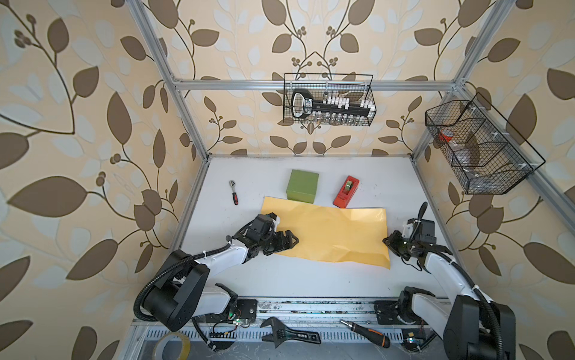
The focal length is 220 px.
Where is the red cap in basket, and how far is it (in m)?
(447, 136), 0.820 m
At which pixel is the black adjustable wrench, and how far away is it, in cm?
(279, 333), 70.7 cm
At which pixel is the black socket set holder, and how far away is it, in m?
(303, 104), 0.852 m
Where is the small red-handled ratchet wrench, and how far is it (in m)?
(232, 183), 1.092 m
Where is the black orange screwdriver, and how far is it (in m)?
(370, 334), 0.694 m
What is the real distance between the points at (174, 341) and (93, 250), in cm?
38.1
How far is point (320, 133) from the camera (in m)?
1.138
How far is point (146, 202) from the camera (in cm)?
79.6
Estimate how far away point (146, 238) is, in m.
0.807
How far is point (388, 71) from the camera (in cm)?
89.8
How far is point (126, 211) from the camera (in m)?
0.716
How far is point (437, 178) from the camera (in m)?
1.075
